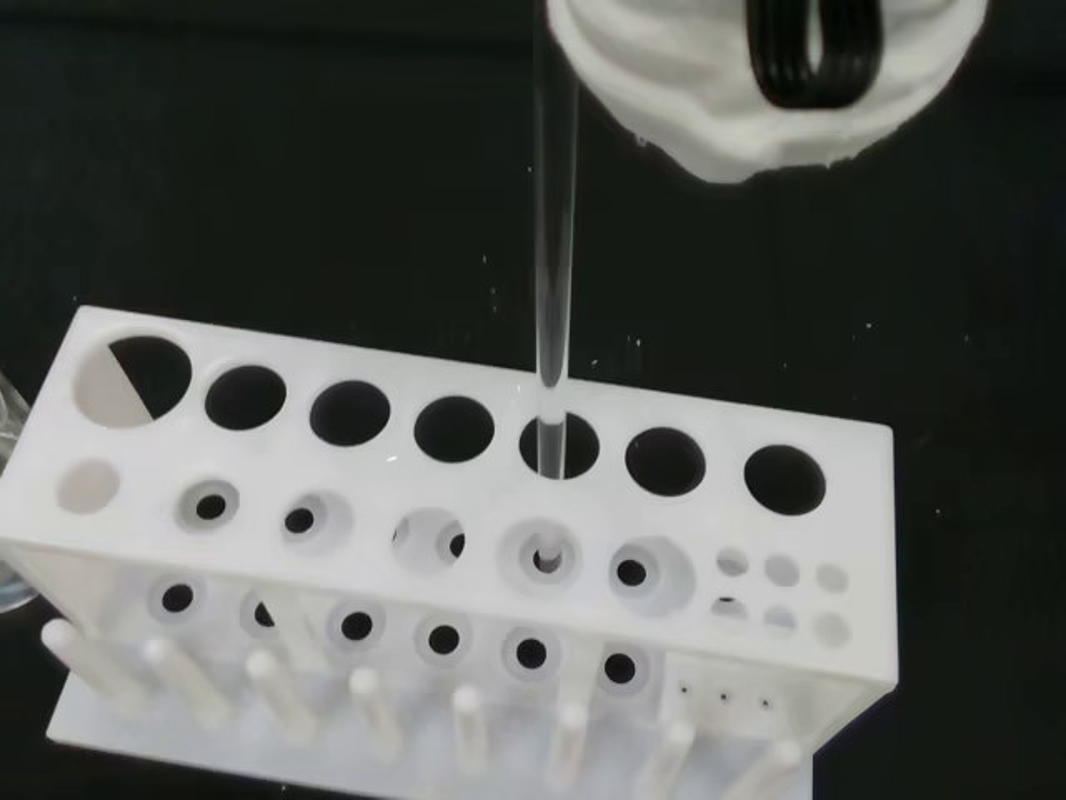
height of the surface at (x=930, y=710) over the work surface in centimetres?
0.0
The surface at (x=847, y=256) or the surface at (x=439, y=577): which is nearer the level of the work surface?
surface at (x=847, y=256)
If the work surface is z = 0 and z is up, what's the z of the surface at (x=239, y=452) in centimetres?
8.8
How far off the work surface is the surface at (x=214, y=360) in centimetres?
8.7
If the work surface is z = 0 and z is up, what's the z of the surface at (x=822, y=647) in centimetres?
8.8
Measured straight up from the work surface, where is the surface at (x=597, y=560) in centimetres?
8.8
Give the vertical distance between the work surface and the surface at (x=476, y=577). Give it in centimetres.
8.8
